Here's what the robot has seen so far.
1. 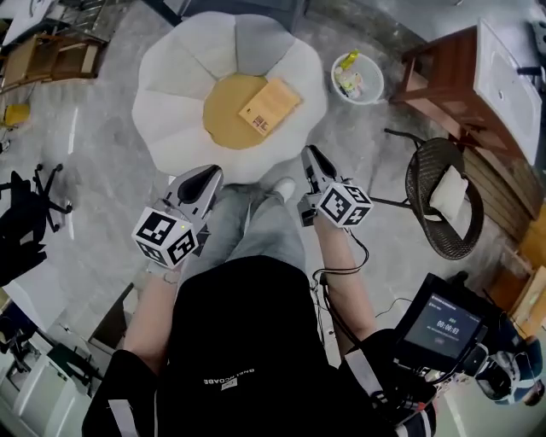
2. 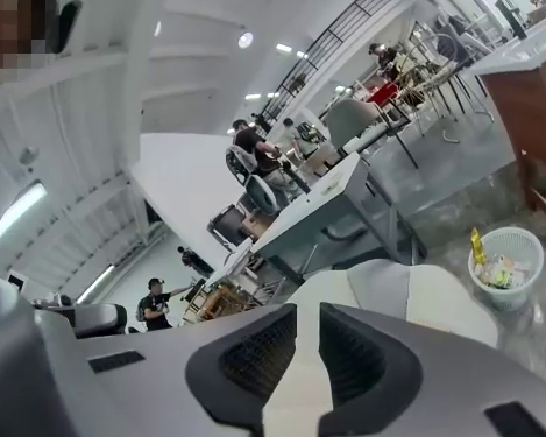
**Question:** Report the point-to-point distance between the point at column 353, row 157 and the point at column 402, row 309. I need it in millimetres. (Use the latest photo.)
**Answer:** around 719 mm

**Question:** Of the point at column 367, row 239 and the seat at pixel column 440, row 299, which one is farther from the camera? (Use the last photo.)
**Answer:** the point at column 367, row 239

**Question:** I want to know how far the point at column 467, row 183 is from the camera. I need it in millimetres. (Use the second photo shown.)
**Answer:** around 564 mm

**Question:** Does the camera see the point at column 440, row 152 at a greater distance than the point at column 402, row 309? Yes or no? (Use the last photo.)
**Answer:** yes

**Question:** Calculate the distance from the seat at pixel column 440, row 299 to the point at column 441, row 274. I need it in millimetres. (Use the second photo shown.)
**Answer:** around 102 mm

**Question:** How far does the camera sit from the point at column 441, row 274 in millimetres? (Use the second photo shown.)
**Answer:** around 432 mm

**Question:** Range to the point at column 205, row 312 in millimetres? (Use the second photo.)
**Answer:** around 1521 mm

